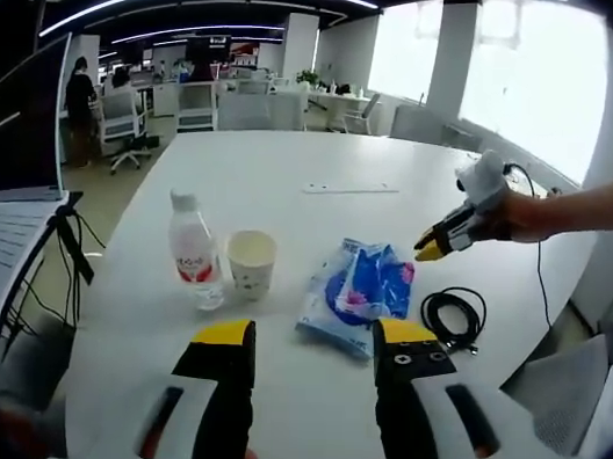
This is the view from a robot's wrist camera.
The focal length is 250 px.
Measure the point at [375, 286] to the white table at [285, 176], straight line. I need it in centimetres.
~44.6 centimetres.

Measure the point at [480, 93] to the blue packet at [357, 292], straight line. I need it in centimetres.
~311.3 centimetres.

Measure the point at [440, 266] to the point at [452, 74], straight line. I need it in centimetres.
~316.0 centimetres.

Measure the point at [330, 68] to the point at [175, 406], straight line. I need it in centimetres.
~705.2 centimetres.

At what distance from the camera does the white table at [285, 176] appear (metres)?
~0.689 metres.

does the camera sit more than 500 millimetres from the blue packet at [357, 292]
No.

